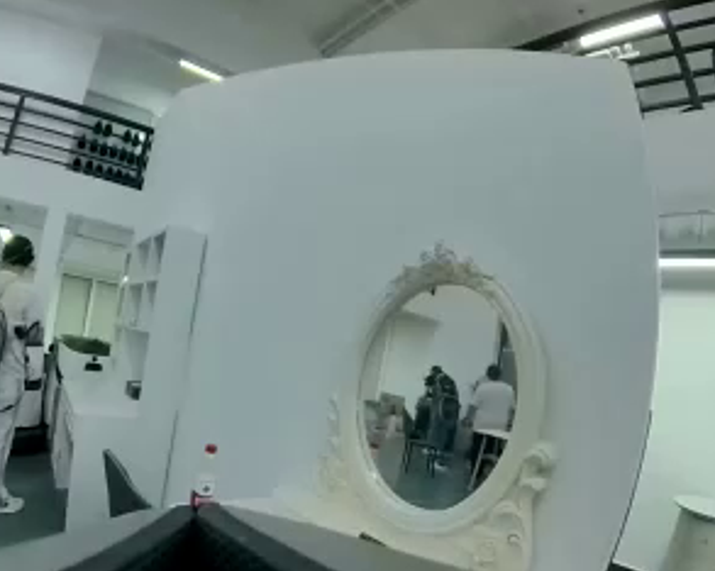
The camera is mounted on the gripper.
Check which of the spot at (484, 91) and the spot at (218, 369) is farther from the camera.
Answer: the spot at (218, 369)
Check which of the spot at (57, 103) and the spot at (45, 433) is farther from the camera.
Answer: the spot at (57, 103)
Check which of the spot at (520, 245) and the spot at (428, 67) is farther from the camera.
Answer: the spot at (428, 67)
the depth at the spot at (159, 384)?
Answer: about 9.8 ft
